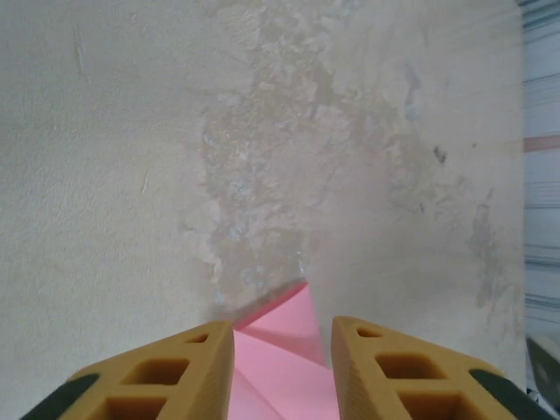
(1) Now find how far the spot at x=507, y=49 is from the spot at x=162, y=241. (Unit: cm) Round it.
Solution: 62 cm.
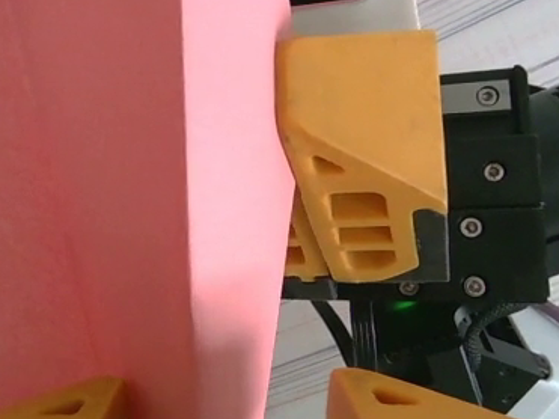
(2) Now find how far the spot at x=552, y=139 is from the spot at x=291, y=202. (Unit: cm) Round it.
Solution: 16 cm.
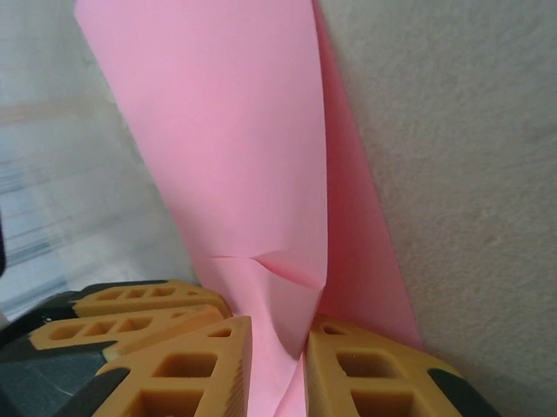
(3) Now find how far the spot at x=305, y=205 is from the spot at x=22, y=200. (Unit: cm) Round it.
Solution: 64 cm.
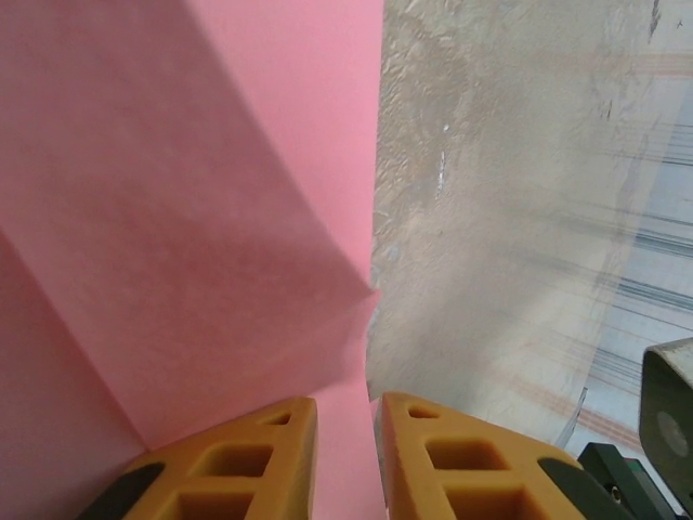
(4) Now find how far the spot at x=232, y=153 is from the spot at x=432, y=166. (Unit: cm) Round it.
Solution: 6 cm.
